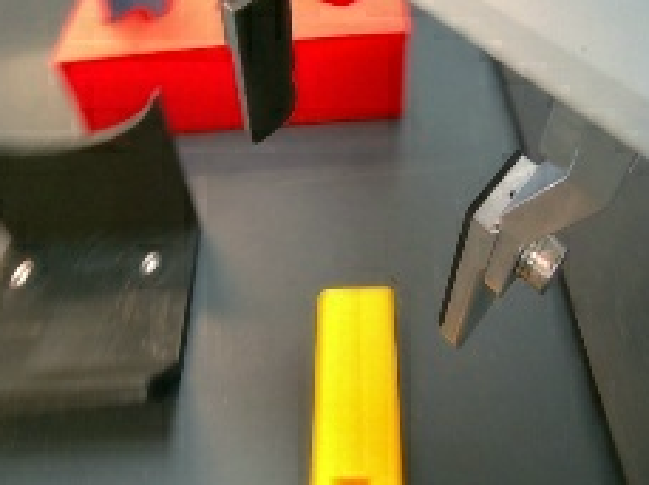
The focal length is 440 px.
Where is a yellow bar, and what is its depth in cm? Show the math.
Location: (355, 424)
Endpoints: (313, 469), (401, 469)
Size in the image = 401 - 313 = 88 px
Real size ≈ 3.8 cm
Distance from the camera = focal length · real size / size in the image = 440 · 3.8 / 88 = 19.0 cm
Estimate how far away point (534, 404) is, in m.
0.214
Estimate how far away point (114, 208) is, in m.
0.256
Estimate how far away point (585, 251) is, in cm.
23.0
